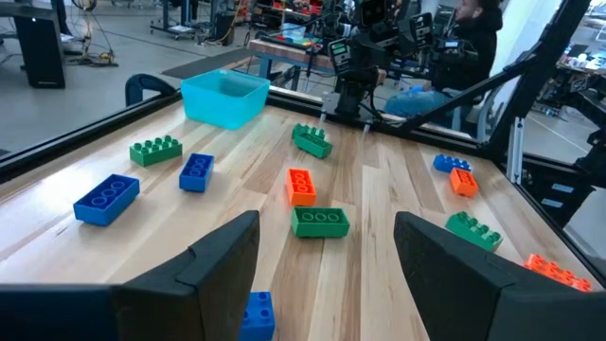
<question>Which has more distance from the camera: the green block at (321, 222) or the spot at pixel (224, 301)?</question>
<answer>The green block at (321, 222).</answer>
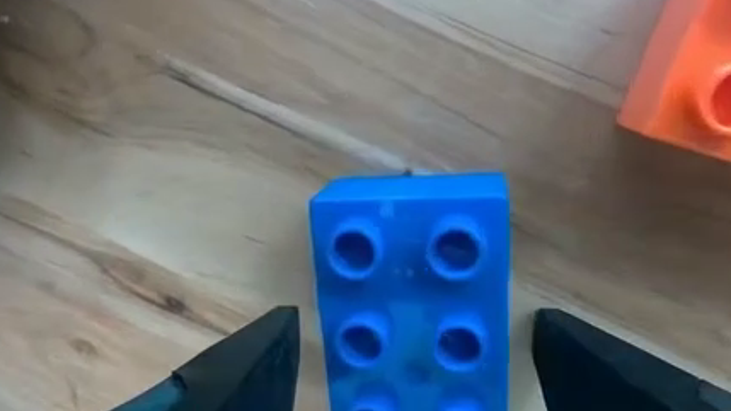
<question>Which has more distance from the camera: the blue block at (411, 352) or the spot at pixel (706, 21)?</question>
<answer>The blue block at (411, 352).</answer>
